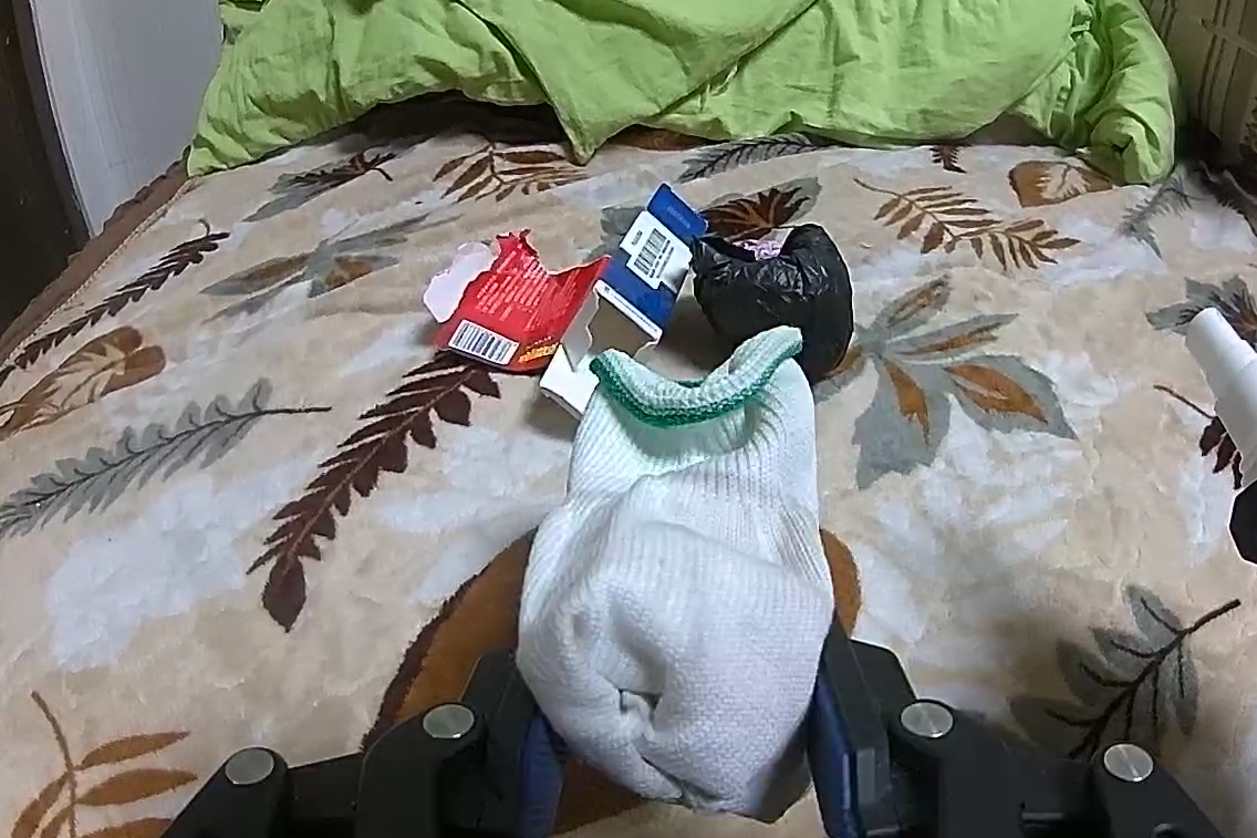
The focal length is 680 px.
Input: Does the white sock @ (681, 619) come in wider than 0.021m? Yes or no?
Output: yes
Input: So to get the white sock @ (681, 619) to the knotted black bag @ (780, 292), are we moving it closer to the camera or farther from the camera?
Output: farther
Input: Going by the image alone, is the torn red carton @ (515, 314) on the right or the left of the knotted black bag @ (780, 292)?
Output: left
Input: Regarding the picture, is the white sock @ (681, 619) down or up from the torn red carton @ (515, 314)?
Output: down
